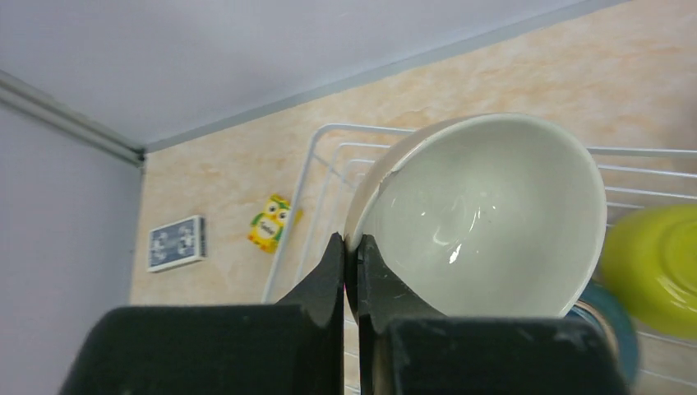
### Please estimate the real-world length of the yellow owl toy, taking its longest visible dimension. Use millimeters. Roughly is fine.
About 73 millimetres

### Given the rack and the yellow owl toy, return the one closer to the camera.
The rack

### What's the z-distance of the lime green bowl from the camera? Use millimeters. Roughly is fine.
About 276 millimetres

